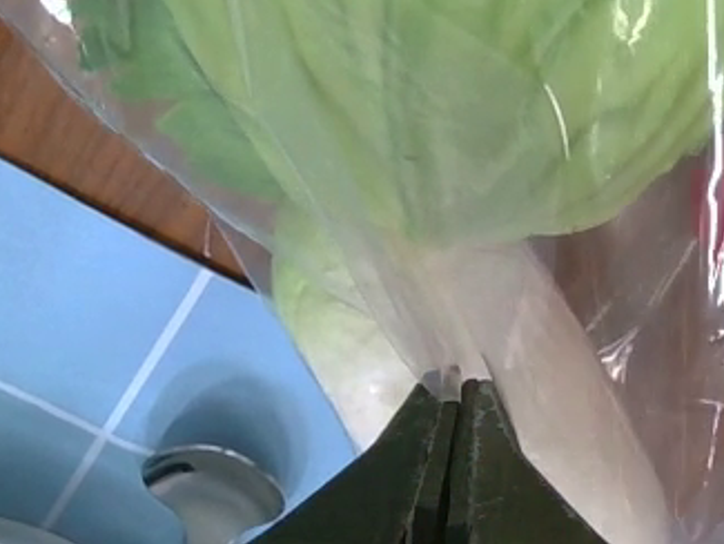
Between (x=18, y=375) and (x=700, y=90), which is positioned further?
(x=18, y=375)

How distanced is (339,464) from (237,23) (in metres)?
0.154

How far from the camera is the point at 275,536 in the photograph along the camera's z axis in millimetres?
86

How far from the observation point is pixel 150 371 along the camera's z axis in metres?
0.254

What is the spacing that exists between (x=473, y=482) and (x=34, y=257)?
0.169m

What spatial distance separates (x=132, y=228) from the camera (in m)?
0.230

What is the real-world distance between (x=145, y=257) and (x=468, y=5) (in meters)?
0.126

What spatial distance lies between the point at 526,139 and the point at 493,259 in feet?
0.080

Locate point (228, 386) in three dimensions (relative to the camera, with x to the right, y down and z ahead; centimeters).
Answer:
(-3.6, 3.2, 25.4)

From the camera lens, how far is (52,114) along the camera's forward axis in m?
0.215

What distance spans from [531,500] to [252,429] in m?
0.176

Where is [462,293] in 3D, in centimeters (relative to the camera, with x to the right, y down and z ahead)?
(1.8, 0.4, 15.5)

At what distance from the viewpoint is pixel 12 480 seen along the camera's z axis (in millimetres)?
283

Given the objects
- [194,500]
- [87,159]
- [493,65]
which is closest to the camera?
[493,65]

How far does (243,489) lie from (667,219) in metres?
0.134

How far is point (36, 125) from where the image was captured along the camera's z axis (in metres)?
0.218

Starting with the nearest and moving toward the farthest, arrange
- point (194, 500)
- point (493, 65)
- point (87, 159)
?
point (493, 65), point (87, 159), point (194, 500)

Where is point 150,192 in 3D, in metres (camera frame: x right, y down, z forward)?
(-0.051, -0.020, 0.224)

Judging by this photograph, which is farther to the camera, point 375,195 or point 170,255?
point 170,255

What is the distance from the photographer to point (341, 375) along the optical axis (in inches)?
7.46

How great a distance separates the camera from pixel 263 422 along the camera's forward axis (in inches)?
10.21

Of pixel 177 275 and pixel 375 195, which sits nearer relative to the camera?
pixel 375 195

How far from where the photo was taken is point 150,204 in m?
0.226
